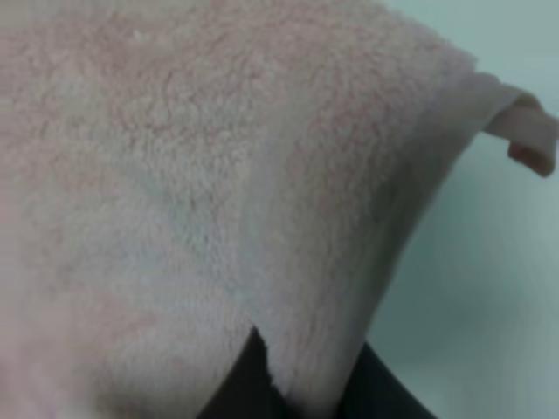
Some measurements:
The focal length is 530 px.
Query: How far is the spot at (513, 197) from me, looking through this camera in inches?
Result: 12.0 inches
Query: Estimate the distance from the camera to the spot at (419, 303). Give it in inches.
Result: 11.5 inches
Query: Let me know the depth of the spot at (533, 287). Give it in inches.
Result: 12.5 inches
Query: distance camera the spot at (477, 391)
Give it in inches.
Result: 12.6 inches
